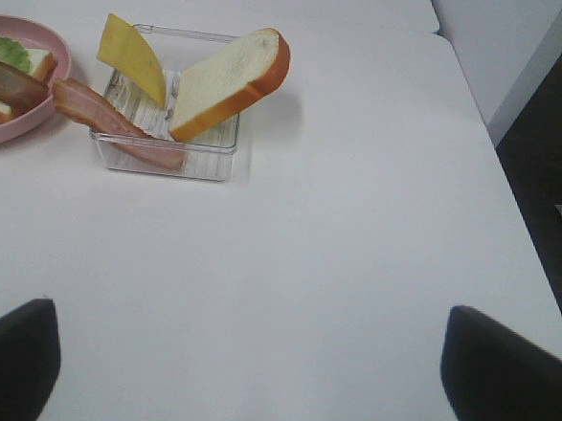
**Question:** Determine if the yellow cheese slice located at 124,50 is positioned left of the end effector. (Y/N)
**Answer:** Y

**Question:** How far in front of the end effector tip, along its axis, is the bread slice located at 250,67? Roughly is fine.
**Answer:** Looks like 36 cm.

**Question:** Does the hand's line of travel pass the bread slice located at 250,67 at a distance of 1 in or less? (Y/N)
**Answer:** N

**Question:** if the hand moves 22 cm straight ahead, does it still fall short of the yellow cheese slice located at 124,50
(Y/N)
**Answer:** Y

